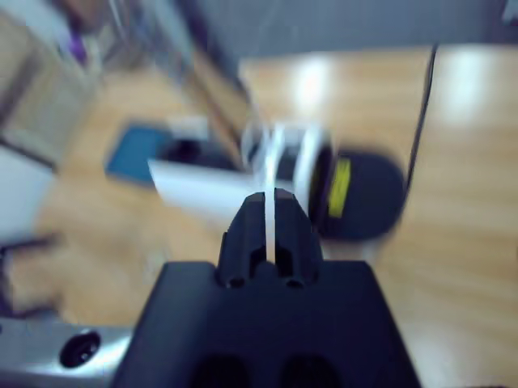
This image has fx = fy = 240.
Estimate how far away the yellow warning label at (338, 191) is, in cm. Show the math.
True span ≈ 6.2 cm
Endpoints: (332, 217), (346, 159)
Span in the image = √((346 − 332)² + (217 − 159)²) = 60 px
Depth = focal length × true span / span in the image = 240 × 6.2 / 60 = 24.8 cm
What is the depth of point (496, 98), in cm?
36.8
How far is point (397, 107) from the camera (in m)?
0.426
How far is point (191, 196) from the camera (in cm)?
26.3
